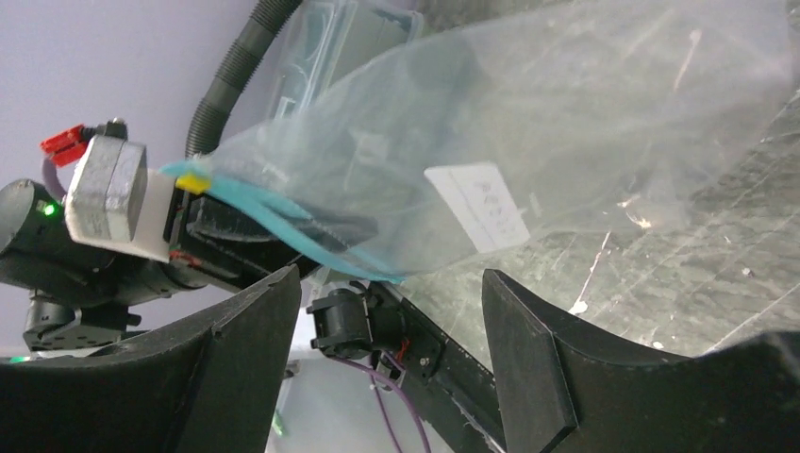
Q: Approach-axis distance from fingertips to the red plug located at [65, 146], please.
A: 3.3 in
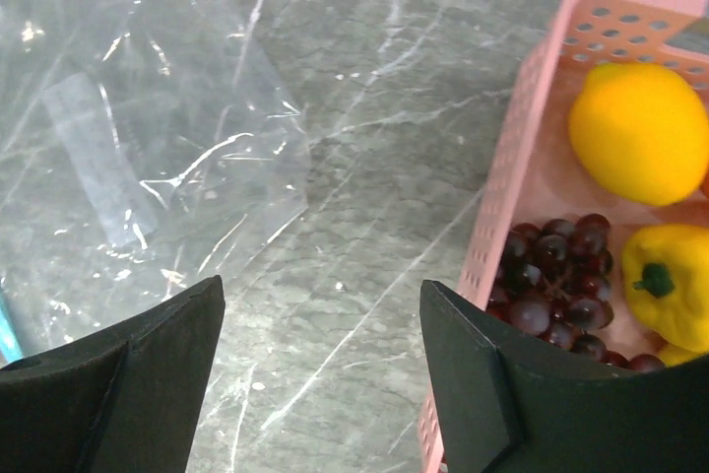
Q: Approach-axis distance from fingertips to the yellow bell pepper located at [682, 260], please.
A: 2.3 in
